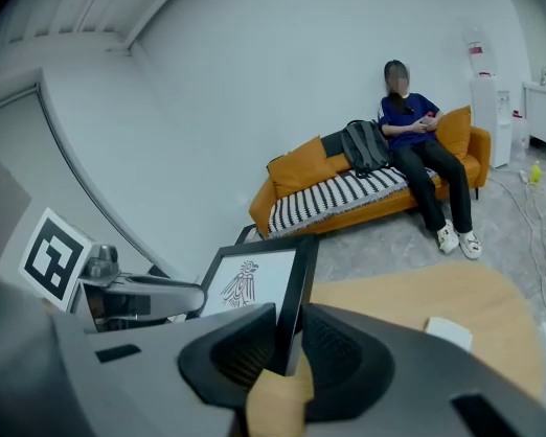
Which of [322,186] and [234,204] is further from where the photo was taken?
[234,204]

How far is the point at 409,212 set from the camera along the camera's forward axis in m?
0.94

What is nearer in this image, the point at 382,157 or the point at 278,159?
the point at 382,157

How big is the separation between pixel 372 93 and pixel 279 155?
0.97 metres

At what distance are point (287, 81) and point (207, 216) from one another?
1.42 m

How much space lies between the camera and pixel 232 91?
1178 mm

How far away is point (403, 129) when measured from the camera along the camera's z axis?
0.80m

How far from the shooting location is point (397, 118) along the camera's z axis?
84.6cm

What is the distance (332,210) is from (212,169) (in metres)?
1.37

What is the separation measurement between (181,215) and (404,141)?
5.985 ft

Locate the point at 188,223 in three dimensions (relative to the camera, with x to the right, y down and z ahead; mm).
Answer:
(-762, 36, 1353)

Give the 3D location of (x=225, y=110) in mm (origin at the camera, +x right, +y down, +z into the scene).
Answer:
(-450, -992, 1288)

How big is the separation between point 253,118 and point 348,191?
1.05m

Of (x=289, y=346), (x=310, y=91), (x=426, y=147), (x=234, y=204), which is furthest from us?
(x=234, y=204)

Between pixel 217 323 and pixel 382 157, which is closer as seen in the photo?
pixel 217 323

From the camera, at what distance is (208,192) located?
5.383 ft

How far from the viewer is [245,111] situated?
1.27 metres

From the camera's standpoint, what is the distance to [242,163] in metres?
1.58

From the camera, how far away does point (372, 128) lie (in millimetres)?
991

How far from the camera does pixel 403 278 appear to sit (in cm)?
32.1

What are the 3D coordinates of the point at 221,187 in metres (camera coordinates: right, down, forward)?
(-0.600, -0.358, 1.789)

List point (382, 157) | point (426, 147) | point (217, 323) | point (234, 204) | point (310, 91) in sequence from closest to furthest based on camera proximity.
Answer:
point (217, 323)
point (426, 147)
point (382, 157)
point (310, 91)
point (234, 204)

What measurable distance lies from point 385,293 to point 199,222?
1.52 m
